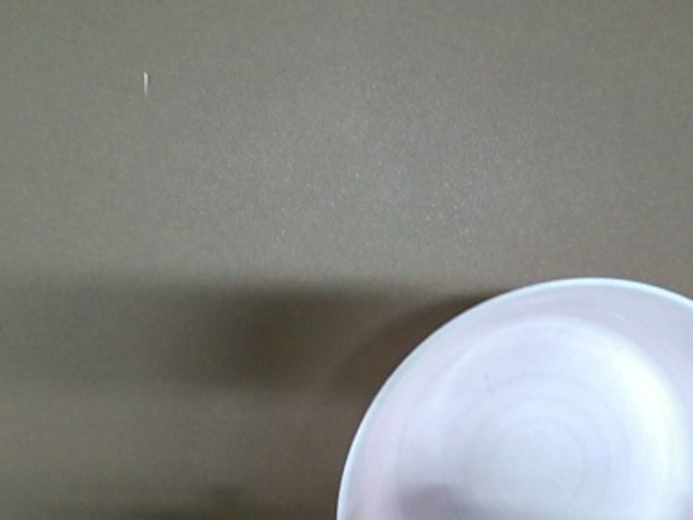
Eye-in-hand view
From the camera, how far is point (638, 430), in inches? Around 8.0 inches.
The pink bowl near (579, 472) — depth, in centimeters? 20.4 centimeters, roughly.
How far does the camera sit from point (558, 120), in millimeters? About 202 millimeters.
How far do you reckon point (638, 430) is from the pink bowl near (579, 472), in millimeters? Approximately 22 millimeters.
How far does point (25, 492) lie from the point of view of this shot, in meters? Close to 0.202 meters.
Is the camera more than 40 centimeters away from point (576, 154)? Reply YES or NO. NO.
